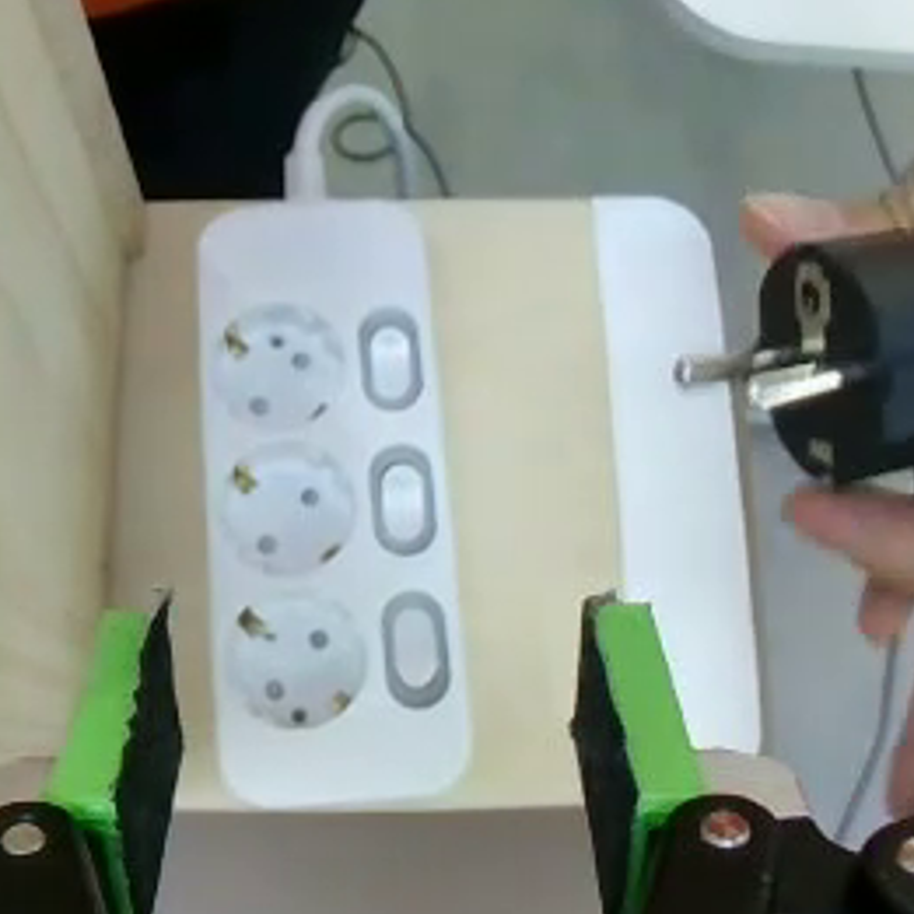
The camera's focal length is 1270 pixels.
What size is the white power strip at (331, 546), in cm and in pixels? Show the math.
Actual span ~ 17.6 cm
Edges: (310, 205), (348, 802)
Apparent span = sqrt((348 - 310)**2 + (802 - 205)**2) = 598 px
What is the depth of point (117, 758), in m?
0.118
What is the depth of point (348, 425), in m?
0.363
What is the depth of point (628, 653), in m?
0.136
